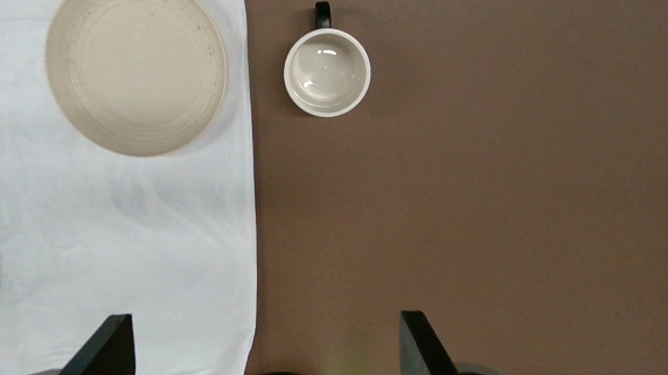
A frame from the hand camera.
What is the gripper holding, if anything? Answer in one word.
Nothing

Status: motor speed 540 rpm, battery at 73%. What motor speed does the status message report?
540 rpm

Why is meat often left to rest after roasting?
Resting lets the juices settle back through the meat, so fewer run out when it is carved.

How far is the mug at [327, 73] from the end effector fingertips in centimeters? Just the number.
44.4

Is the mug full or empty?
The mug looks empty.

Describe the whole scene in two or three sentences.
A brown surface is seen from above, with a white cloth covering its left side. A round beige plate rests on the cloth, and a cream mug with a black handle sits to the right of it. Dark gripper fingers show at the bottom edge.

